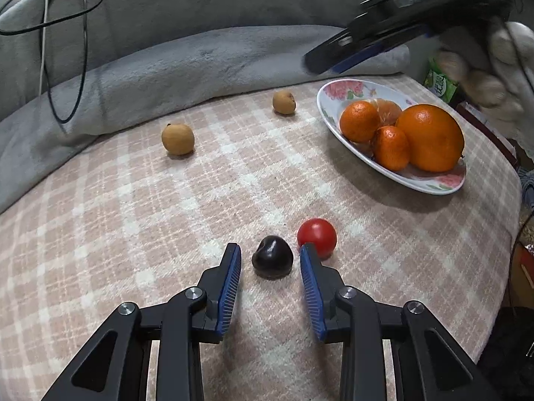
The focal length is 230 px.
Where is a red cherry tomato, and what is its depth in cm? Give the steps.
Position in the image: (317, 237)
Opposite edges: (300, 226), (336, 246)
Apparent size = sqrt((336 - 300)**2 + (246 - 226)**2) = 41 px
Actual size ~ 2.5 cm
Distance = focal length * actual size / apparent size = 230 * 2.5 / 41 = 14.0 cm
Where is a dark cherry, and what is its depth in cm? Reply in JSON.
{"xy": [272, 256], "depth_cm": 12.4}
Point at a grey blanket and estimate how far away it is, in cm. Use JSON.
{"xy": [201, 54], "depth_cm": 20.5}
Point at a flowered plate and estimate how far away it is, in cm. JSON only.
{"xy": [438, 181], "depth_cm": 16.9}
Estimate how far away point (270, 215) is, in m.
0.16
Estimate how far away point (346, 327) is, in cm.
6.2
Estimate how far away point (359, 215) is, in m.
0.17
